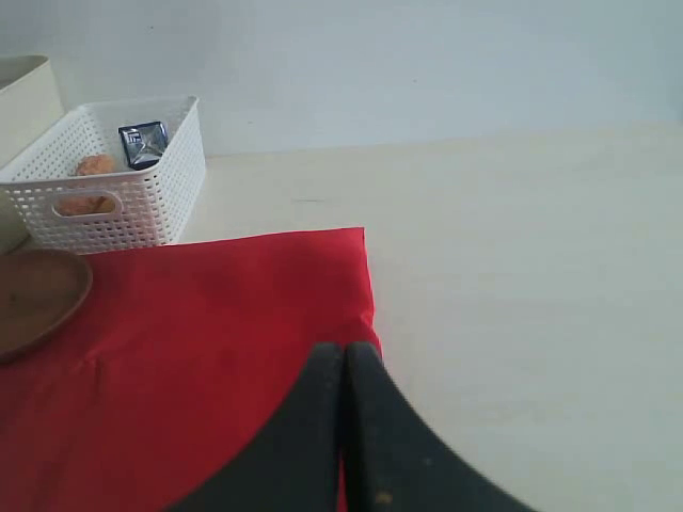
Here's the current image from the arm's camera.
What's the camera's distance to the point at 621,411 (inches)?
12.6
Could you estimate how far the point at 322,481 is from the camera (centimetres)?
6.7
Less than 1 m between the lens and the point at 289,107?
Yep.
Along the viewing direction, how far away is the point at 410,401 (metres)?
0.335
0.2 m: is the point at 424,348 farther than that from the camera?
Yep.
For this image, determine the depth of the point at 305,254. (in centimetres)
43.7
